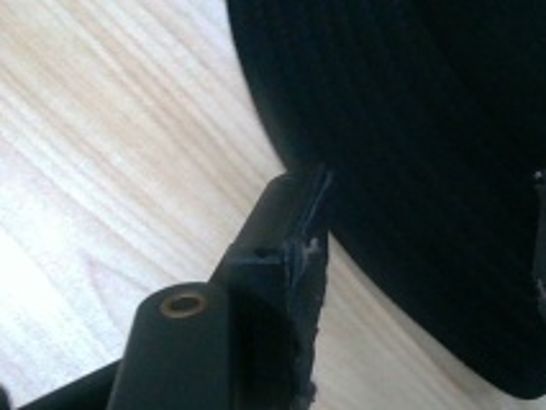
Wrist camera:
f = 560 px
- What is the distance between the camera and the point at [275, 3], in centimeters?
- 20.3 cm
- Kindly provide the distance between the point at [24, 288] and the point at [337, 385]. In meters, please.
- 0.106 m
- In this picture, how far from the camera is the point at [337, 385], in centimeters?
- 18.6 cm
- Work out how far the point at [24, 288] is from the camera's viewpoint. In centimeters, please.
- 19.8 cm
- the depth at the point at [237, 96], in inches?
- 8.2 in
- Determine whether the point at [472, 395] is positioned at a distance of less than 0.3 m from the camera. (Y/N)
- Y
